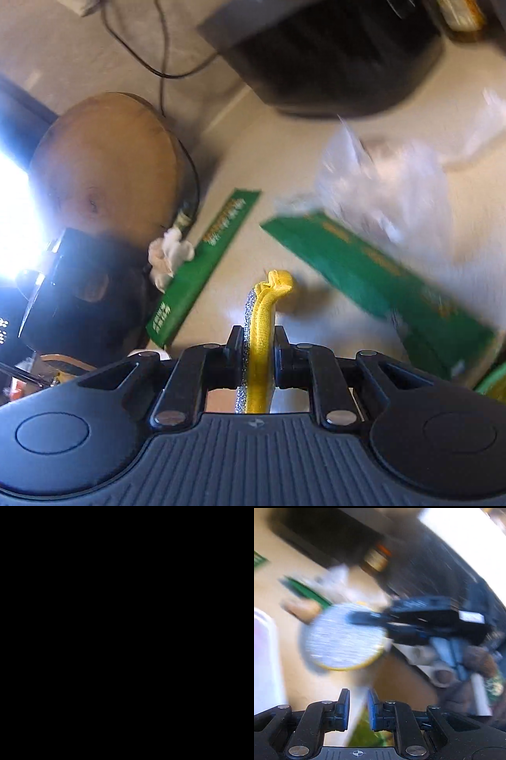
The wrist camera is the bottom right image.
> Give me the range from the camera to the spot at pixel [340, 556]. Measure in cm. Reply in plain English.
From the viewpoint of this photo, the spot at pixel [340, 556] is 52.1 centimeters away.
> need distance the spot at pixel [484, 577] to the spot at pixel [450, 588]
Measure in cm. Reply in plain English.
Taking depth into account, the spot at pixel [484, 577] and the spot at pixel [450, 588] are 12.3 centimeters apart.
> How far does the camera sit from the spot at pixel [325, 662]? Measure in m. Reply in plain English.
The spot at pixel [325, 662] is at a depth of 0.259 meters.
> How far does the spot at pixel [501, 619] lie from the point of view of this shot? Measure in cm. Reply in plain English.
The z-distance from the camera to the spot at pixel [501, 619] is 61.5 centimeters.
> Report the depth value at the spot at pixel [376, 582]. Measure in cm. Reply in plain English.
The estimated depth of the spot at pixel [376, 582] from the camera is 71.7 centimeters.
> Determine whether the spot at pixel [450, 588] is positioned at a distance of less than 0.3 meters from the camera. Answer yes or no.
No.
